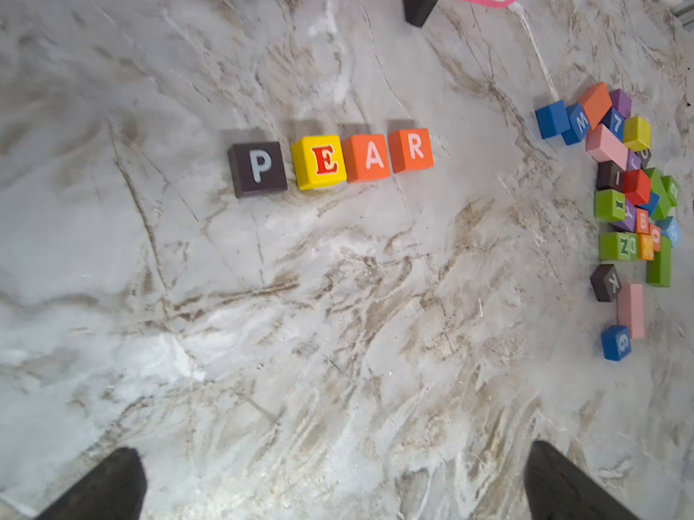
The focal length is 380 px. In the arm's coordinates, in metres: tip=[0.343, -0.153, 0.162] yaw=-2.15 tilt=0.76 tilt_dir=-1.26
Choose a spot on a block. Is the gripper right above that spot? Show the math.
Block: at (258, 175)
Spot straight below the gripper: (203, 364)
Gap right in the picture: about 0.024 m
Gap up in the picture: about 0.103 m
Picture right, in the arm's axes = (cos(yaw), sin(yaw)) = (cos(-2.15), sin(-2.15)) = (-0.547, -0.837)
Picture up, in the arm's axes = (-sin(yaw), cos(yaw)) = (0.837, -0.547)
Move = gap right * picture right + gap up * picture up = 0.024 * (-0.547, -0.837) + 0.103 * (0.837, -0.547) = (0.073, -0.076) m
Goal = tip + move = (0.343, -0.153) + (0.073, -0.076) = (0.416, -0.229) m
Distance to move = sqrt(0.073^2 + (-0.076)^2) = 0.105 m
Lined up (within 0.02 m)? 0.105 >= 0.02, so no
